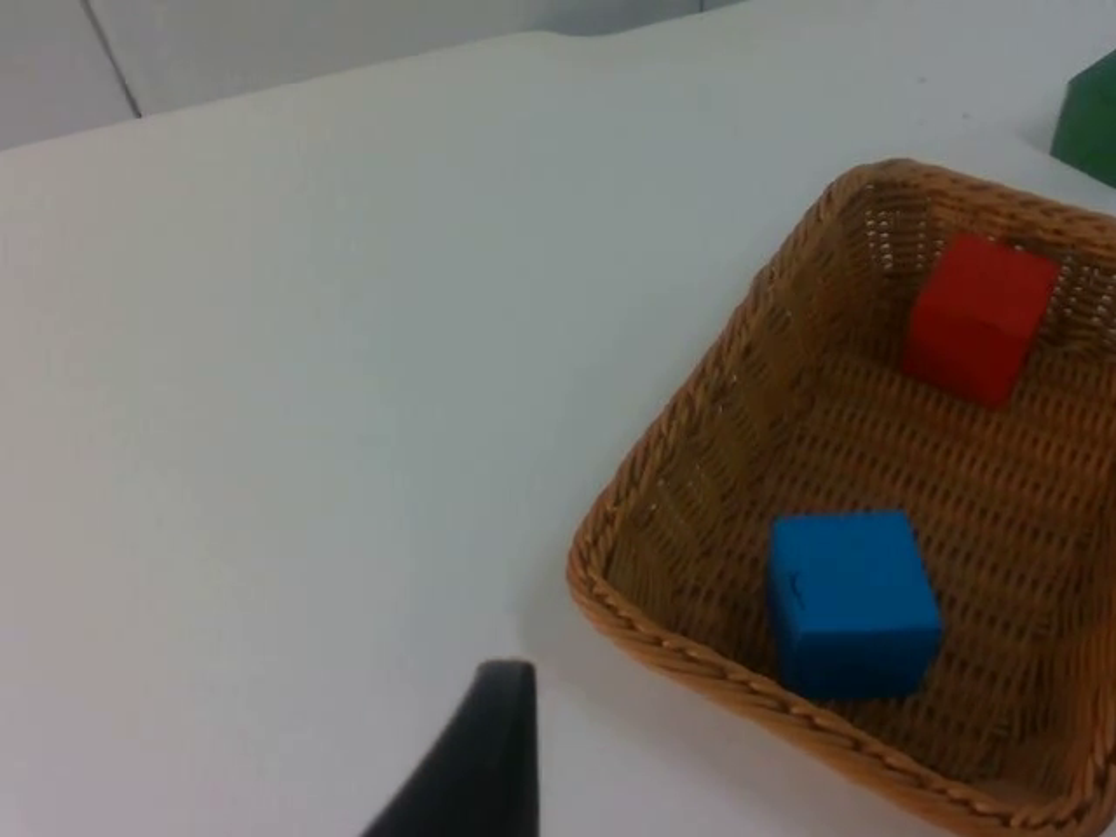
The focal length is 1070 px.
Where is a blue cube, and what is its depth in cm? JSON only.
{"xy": [850, 597], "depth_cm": 37.8}
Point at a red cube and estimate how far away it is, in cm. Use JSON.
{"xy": [979, 313], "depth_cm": 45.9}
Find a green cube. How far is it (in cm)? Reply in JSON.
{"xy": [1087, 122], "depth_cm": 59.1}
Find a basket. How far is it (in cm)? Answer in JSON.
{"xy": [796, 417], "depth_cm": 49.8}
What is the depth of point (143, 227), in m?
0.640
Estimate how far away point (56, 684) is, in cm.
44.8
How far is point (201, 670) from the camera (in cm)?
44.7
